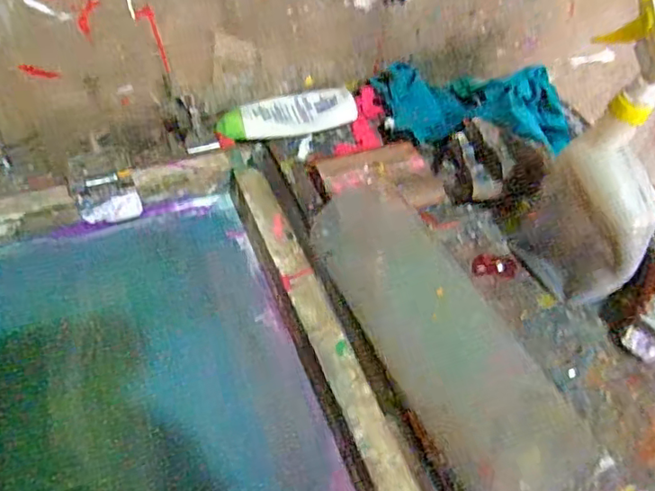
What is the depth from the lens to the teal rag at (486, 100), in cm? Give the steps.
Opposite edges: (385, 108), (565, 110)
True span parallel to the image plane ≈ 22.7 cm
Apparent span = sqrt((565 - 385)^2 + (110 - 108)^2) = 180 px
Focal length ≈ 560 px
Distance = focal length * true span / apparent span = 560 * 22.7 / 180 = 70.6 cm
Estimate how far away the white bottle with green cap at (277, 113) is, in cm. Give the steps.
Opposite edges: (215, 130), (356, 103)
True span parallel to the image plane ≈ 17.9 cm
Apparent span = sqrt((356 - 215)^2 + (130 - 103)^2) = 144 px
Distance = focal length * true span / apparent span = 560 * 17.9 / 144 = 69.6 cm
